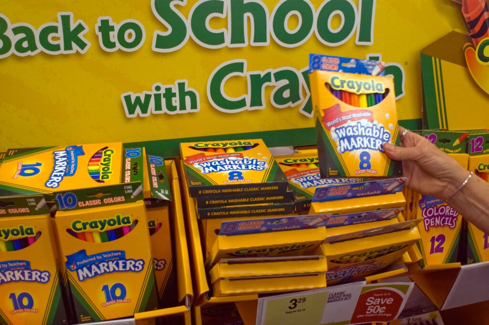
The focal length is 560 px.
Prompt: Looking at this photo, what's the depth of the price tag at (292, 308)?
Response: 71.7cm, roughly.

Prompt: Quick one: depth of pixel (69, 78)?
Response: 83.1cm from the camera.

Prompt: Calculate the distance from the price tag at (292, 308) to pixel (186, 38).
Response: Roughly 42.2cm in a straight line.

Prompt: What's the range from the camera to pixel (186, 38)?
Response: The depth is 84.3cm.

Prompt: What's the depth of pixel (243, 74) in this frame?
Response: 87.8cm from the camera.

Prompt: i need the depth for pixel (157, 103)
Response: It's about 86.2cm away.

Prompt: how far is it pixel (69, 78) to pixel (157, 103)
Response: Close to 13.4cm.

